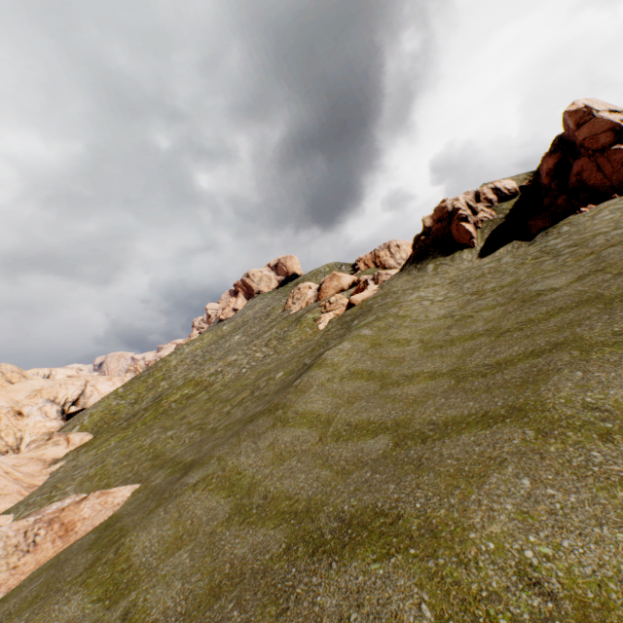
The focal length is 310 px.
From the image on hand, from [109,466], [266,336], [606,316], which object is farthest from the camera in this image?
[266,336]

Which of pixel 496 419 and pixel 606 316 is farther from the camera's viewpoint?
pixel 606 316

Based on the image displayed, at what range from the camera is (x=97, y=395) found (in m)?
76.2

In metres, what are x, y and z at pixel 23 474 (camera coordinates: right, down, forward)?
(-27.95, 15.84, 30.27)

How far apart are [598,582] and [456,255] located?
89.8 ft

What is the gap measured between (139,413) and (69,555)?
138 feet

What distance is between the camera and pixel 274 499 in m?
7.27

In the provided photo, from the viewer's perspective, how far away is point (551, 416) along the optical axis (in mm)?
4961

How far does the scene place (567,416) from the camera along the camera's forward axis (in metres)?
4.84

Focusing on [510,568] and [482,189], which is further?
[482,189]

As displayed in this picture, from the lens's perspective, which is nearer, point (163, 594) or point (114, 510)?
point (163, 594)

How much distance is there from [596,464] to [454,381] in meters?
5.22

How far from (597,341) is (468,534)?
19.0 ft

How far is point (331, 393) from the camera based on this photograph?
12.4 metres

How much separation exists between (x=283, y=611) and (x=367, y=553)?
3.94 feet

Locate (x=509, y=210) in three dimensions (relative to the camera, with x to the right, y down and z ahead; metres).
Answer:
(17.35, -8.82, 27.28)

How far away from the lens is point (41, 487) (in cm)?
2762

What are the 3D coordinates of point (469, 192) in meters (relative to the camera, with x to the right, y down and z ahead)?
(15.67, -11.81, 30.86)

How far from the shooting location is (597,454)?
3.98 metres

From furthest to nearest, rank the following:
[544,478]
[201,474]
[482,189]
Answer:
[482,189] > [201,474] > [544,478]

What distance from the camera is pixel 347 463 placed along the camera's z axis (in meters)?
7.31

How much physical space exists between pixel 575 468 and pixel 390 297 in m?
21.6

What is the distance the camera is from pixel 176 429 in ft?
82.1
